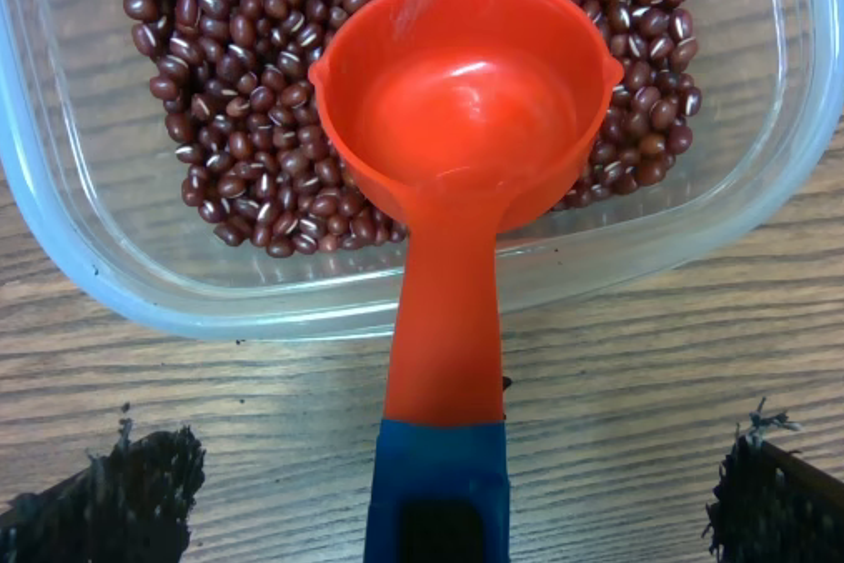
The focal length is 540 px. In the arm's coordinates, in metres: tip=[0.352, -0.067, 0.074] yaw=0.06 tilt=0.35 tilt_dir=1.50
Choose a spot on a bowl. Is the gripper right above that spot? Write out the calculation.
Bowl: pixel (215, 300)
Going straight down, the gripper lands at: (463, 462)
Offset right in the image ≈ -0.047 m
Offset up in the image ≈ 0.027 m
Image right, in the arm's axes = (cos(yaw), sin(yaw)) = (cos(0.06), sin(0.06)) = (0.998, 0.060)
Image up, in the arm's axes = (-sin(yaw), cos(yaw)) = (-0.060, 0.998)
Move = offset right × image right + offset up × image up = -0.047 × (0.998, 0.060) + 0.027 × (-0.060, 0.998) = (-0.049, 0.024) m
New position = tip + move = (0.352, -0.067) + (-0.049, 0.024) = (0.303, -0.043) m
Length of the move = √((-0.049)² + 0.024²) = 0.055 m
Lined up (within 0.02 m)? 0.055 ≥ 0.02, so no
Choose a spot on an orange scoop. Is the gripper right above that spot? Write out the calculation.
Orange scoop: pixel (466, 72)
Going straight down, the gripper lands at: (463, 462)
Offset right in the image ≈ 0.002 m
Offset up in the image ≈ 0.077 m
Image right, in the arm's axes = (cos(yaw), sin(yaw)) = (cos(0.06), sin(0.06)) = (0.998, 0.060)
Image up, in the arm's axes = (-sin(yaw), cos(yaw)) = (-0.060, 0.998)
Move = offset right × image right + offset up × image up = 0.002 × (0.998, 0.060) + 0.077 × (-0.060, 0.998) = (-0.003, 0.077) m
New position = tip + move = (0.352, -0.067) + (-0.003, 0.077) = (0.349, 0.010) m
Length of the move = √((-0.003)² + 0.077²) = 0.077 m
Lined up (within 0.02 m)? 0.077 ≥ 0.02, so no
